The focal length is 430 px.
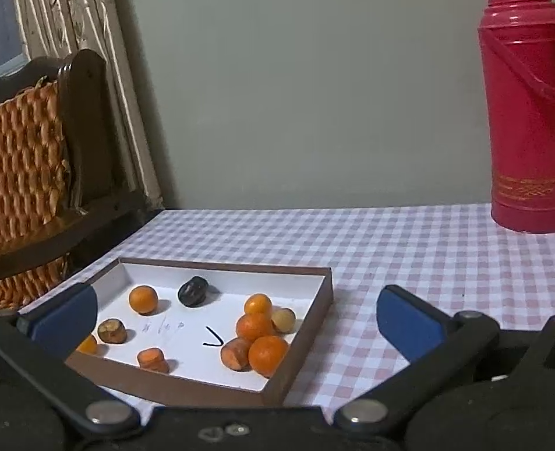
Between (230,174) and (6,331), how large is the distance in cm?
83.4

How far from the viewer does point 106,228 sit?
0.86 meters

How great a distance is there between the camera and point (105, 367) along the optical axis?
1.282ft

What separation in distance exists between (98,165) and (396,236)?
0.63 meters

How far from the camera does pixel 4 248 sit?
0.63 meters

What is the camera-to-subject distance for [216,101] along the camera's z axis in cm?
84.2

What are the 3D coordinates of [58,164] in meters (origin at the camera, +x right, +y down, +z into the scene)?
(-0.456, -0.121, 0.819)

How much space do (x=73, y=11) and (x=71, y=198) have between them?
43.3cm

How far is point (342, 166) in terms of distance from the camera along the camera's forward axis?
0.79 m

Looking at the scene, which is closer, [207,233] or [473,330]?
[473,330]

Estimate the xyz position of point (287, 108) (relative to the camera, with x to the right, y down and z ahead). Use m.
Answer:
(0.020, -0.217, 0.786)

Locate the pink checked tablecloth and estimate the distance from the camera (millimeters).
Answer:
[540,274], 453 millimeters

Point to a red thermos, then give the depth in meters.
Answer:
[534, 111], 0.480 meters

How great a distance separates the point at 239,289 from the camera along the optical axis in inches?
21.66

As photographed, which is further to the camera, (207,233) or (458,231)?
(207,233)

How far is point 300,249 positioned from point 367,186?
20.9 cm

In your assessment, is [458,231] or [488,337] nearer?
[488,337]

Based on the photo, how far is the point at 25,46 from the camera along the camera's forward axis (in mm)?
901

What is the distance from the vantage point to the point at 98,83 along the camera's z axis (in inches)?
33.44
